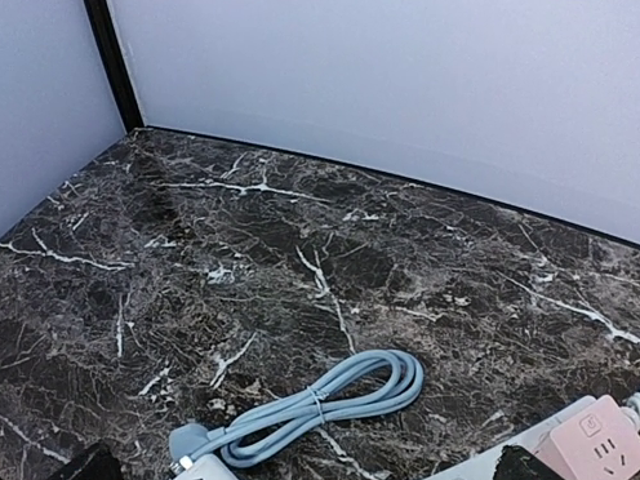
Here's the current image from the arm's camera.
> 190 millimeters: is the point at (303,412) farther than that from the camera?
Yep
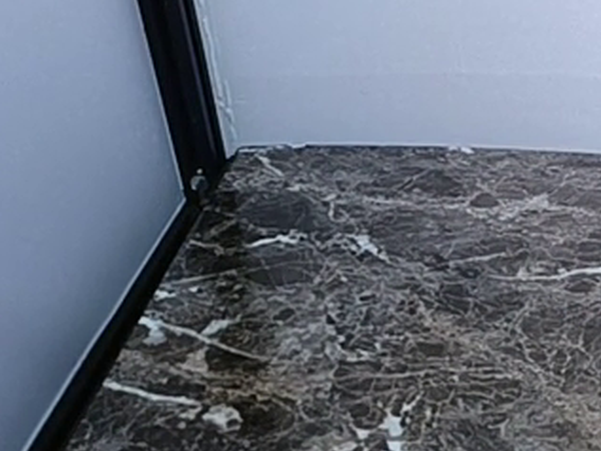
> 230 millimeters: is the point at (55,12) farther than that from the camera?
Yep
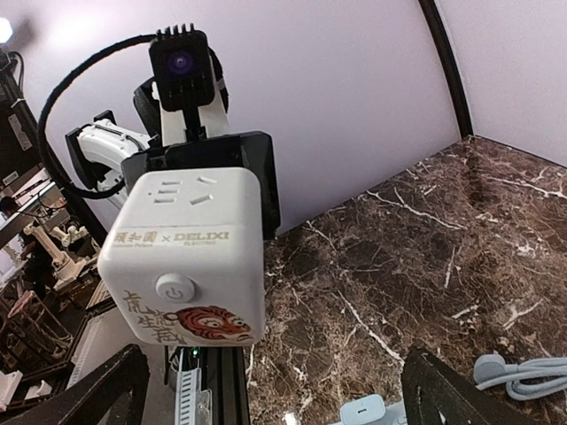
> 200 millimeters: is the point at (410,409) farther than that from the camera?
Nope
